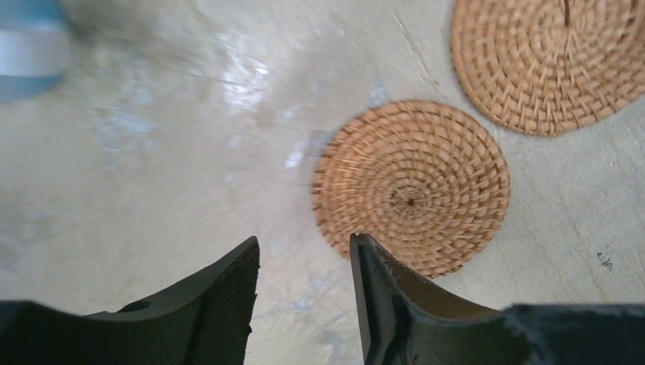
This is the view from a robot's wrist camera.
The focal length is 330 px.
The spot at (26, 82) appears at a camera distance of 6.6 inches.
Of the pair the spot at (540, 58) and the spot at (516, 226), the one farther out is the spot at (516, 226).
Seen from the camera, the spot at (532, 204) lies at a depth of 7.0 inches.
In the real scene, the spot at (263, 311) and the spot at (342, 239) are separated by 3.3 inches, point to point.
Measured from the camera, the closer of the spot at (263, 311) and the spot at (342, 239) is the spot at (342, 239).
